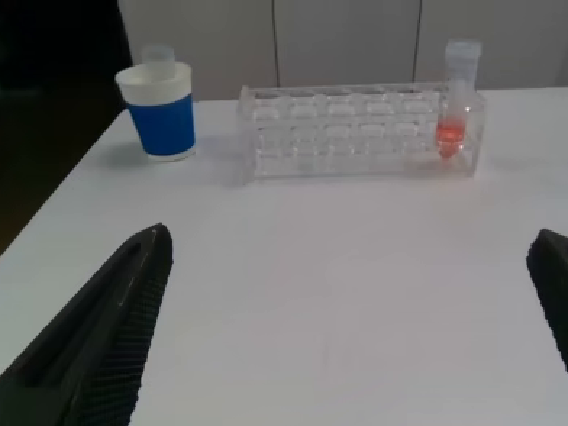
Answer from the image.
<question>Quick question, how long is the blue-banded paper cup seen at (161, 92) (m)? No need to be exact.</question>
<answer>0.11</answer>
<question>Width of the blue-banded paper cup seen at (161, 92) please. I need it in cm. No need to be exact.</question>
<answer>6</answer>
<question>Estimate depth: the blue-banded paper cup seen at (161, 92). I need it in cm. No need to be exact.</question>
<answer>47</answer>
